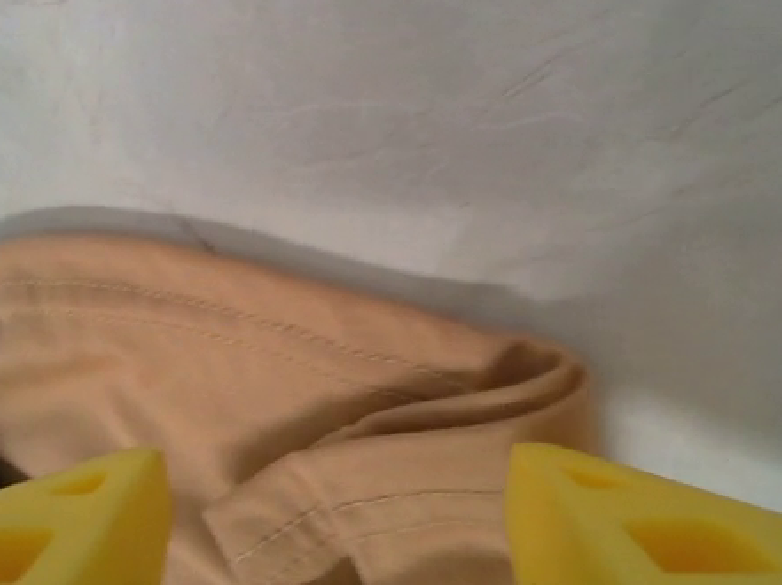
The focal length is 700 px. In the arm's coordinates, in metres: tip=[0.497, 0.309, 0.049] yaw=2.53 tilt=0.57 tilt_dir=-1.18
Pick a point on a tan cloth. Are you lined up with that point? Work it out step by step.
Tan cloth: pixel (337, 428)
Spot straight below the gripper: (413, 402)
Gap right in the image ≈ -0.014 m
Gap up in the image ≈ -0.008 m
Image right, in the arm's axes = (cos(yaw), sin(yaw)) = (cos(2.53), sin(2.53)) = (-0.819, 0.574)
Image up, in the arm's axes = (-sin(yaw), cos(yaw)) = (-0.574, -0.819)
Move = gap right · image right + gap up · image up = -0.014 · (-0.819, 0.574) + (-0.008) · (-0.574, -0.819) = (0.016, -0.001) m
Target = tip + move = (0.497, 0.309) + (0.016, -0.001) = (0.513, 0.308) m
Distance to move = √(0.016² + (-0.001)²) = 0.016 m
Lined up (within 0.02 m)? 0.016 < 0.02, so yes
